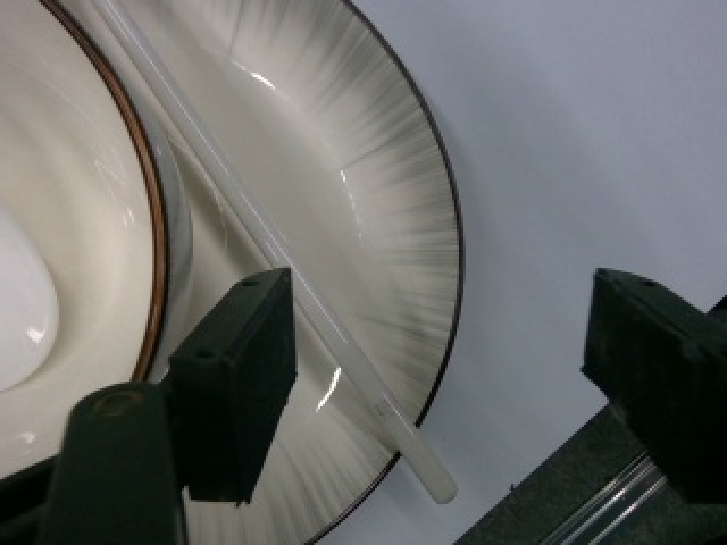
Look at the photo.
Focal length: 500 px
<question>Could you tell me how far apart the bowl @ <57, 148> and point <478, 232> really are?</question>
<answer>approx. 0.13 metres</answer>
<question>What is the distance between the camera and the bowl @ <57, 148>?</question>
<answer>approx. 0.13 metres</answer>
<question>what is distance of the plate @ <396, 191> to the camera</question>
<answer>approx. 0.15 metres</answer>
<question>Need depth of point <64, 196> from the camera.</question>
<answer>approx. 0.13 metres</answer>
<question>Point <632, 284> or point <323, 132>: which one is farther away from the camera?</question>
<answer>point <323, 132></answer>
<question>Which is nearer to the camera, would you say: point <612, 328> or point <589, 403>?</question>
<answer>point <612, 328></answer>
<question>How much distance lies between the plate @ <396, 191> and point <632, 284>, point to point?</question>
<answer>approx. 0.08 metres</answer>
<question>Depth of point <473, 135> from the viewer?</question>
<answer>approx. 0.17 metres</answer>
